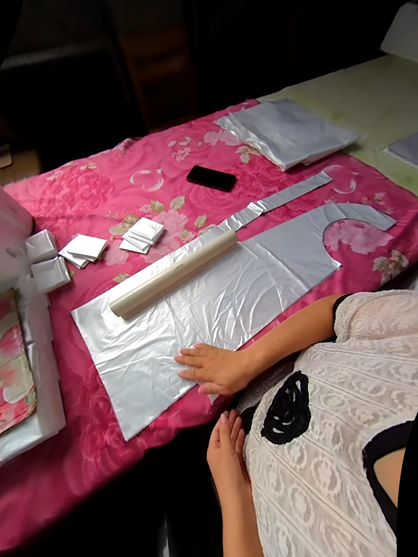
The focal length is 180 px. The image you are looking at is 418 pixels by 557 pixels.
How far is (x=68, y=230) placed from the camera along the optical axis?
0.546 meters

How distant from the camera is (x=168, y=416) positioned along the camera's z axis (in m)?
0.347

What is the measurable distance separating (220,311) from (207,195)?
1.286 ft

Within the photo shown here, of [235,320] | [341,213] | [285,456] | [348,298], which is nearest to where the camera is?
[285,456]

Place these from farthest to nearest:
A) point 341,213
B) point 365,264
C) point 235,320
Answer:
point 341,213
point 365,264
point 235,320

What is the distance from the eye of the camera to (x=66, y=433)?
0.337 metres

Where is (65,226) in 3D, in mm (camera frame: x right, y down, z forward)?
(-443, -162, 552)

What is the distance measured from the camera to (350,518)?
0.470 feet

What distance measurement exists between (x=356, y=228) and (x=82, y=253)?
2.530 feet

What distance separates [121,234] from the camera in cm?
53.3

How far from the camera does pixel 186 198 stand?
1.937ft

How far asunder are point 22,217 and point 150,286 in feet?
1.516

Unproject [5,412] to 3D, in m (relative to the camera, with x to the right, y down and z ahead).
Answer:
(-0.343, 0.226, 0.302)

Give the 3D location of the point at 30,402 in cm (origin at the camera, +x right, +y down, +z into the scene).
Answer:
(-30.7, 21.5, 30.8)

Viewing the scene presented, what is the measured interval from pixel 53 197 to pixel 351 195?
0.977m

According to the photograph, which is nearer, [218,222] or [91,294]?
[91,294]

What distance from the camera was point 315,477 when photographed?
0.175 meters

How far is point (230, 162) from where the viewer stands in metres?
0.656

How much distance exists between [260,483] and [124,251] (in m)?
0.529

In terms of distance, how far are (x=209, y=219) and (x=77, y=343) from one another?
46.9 cm

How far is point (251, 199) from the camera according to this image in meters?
0.582

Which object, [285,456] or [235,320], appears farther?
[235,320]

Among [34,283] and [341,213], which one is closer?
[34,283]
